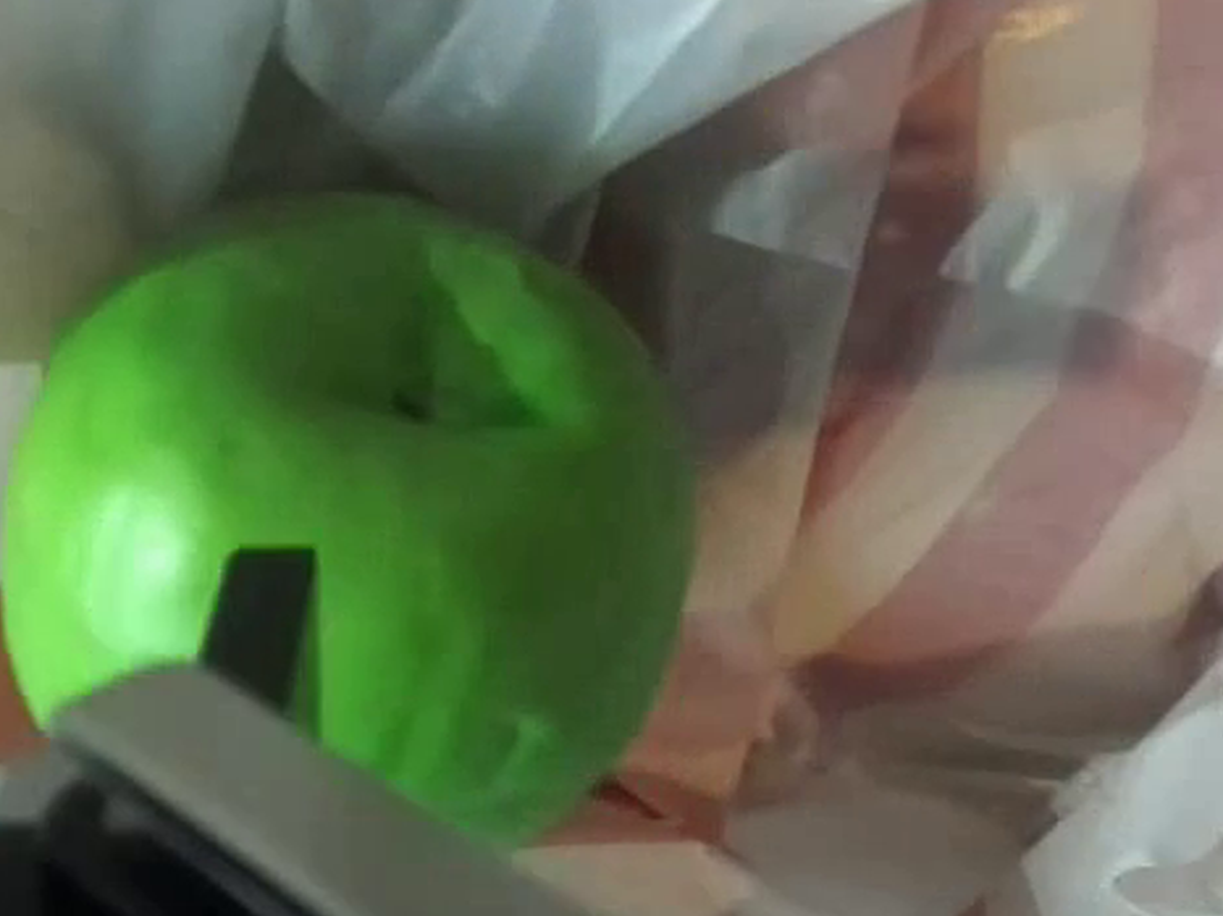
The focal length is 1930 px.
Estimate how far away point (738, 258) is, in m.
0.244
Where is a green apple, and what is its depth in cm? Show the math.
Position in the image: (358, 387)
Edges: (31, 409), (686, 581)
Span in the image = sqrt((686 - 31)^2 + (581 - 409)^2) = 677 px
Real span ≈ 7.1 cm
Depth = focal length * real span / span in the image = 1930 * 7.1 / 677 = 20.2 cm
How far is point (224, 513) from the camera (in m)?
0.186
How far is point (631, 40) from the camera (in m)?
0.205
